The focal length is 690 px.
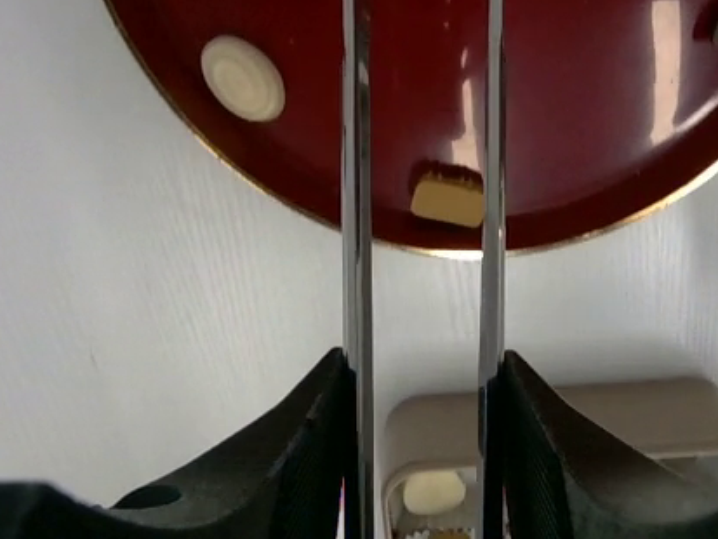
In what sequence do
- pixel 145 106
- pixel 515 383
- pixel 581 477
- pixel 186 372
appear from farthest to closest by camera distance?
1. pixel 186 372
2. pixel 145 106
3. pixel 515 383
4. pixel 581 477

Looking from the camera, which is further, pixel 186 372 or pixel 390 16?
pixel 186 372

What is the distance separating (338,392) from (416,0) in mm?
210

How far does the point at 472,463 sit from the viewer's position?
0.30 m

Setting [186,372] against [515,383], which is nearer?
[515,383]

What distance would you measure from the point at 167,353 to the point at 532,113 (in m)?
0.21

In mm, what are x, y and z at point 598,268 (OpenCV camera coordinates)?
(117, -1, 322)

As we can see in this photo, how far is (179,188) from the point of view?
12.69 inches

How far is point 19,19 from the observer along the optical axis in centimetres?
30.0

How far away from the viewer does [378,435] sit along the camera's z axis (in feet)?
1.20

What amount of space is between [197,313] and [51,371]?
0.08m

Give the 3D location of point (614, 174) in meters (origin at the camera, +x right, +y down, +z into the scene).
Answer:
(0.116, -0.043, 0.299)

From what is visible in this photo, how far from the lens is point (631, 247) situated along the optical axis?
0.32 meters

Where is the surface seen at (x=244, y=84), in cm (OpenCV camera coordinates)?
(-4.6, -7.5, 28.6)

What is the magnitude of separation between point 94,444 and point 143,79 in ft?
0.65

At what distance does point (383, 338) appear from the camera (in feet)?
1.13

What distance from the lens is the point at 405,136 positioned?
0.30m

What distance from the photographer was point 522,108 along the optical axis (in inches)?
11.52

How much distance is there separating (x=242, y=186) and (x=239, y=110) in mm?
40

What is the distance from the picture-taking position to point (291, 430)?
0.10 metres

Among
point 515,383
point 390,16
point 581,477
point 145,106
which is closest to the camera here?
point 581,477

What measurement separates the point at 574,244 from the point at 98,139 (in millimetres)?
222
